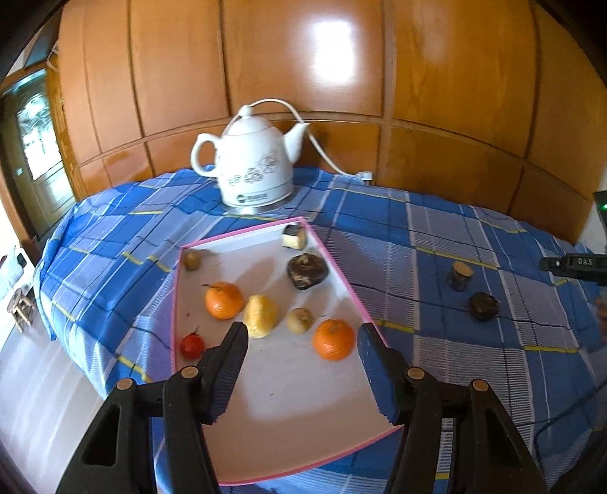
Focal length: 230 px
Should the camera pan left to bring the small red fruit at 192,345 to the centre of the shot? yes
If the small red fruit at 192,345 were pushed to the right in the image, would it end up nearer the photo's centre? yes
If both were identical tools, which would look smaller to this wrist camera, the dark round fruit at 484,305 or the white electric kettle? the white electric kettle
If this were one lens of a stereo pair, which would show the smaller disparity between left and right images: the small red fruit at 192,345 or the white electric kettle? the white electric kettle
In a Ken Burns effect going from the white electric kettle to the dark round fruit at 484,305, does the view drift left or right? right
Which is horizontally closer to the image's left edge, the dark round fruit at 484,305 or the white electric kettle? the white electric kettle
